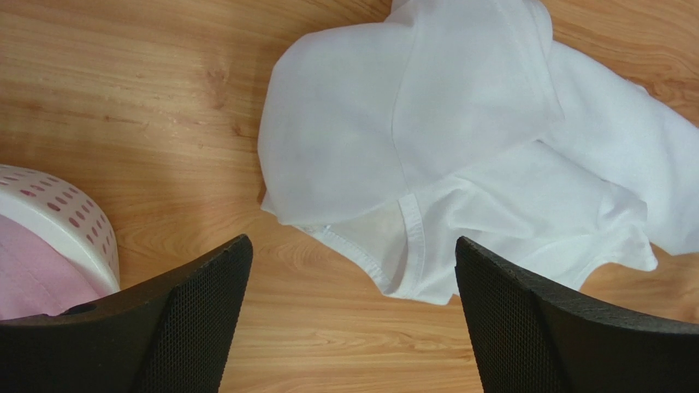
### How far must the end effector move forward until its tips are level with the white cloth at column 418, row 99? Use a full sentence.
Projected onto the approach axis, the distance from the fingertips to the white cloth at column 418, row 99 comes to 119 mm.

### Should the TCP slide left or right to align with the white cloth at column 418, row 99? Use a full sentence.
Horizontally, the white cloth at column 418, row 99 is offset from the gripper to the right.

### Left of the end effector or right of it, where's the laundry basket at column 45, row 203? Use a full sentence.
In the photo, the laundry basket is found to the left of the gripper.

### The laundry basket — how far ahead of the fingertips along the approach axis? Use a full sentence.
In the gripper's forward direction, the gap from the tips to the laundry basket measures 14 mm.

